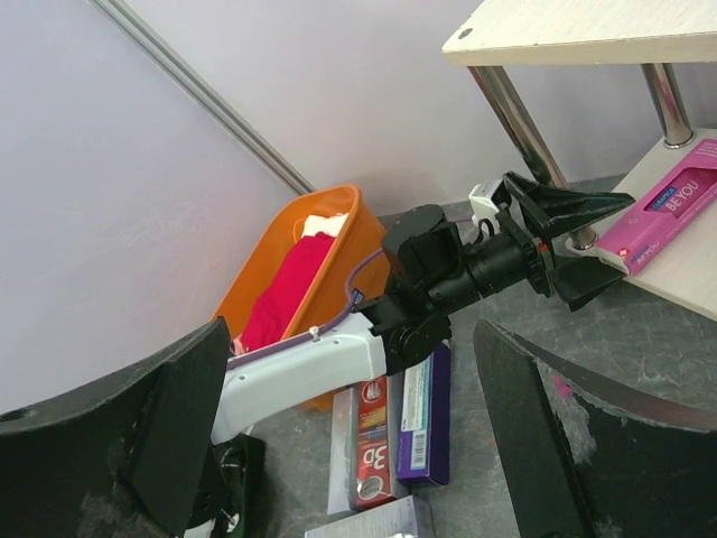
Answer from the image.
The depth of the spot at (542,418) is 9.6 centimeters.
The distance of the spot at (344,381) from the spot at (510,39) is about 31.8 centimeters.
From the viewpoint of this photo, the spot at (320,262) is 75.7 centimeters away.
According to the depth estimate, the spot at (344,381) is 42.3 centimeters from the camera.
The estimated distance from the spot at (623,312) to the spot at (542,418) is 48.1 centimeters.
